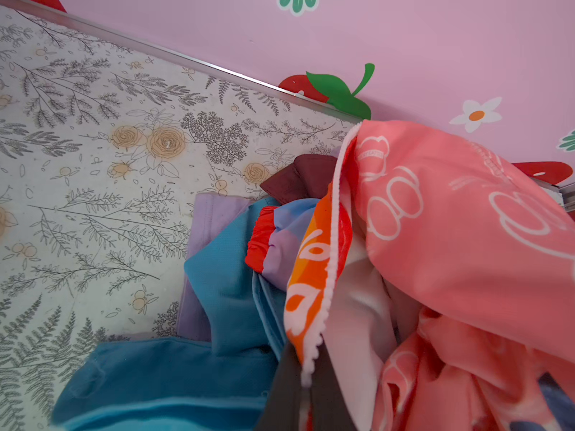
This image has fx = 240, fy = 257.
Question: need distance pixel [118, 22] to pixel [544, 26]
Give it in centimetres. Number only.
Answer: 49.7

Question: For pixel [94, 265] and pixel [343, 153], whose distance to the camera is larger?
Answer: pixel [94, 265]

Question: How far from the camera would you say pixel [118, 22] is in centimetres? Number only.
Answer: 33.1

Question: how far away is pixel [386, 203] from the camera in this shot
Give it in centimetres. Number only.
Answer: 13.2

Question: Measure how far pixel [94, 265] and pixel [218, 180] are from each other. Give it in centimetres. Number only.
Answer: 14.0

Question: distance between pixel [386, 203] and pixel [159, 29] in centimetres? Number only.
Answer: 36.9

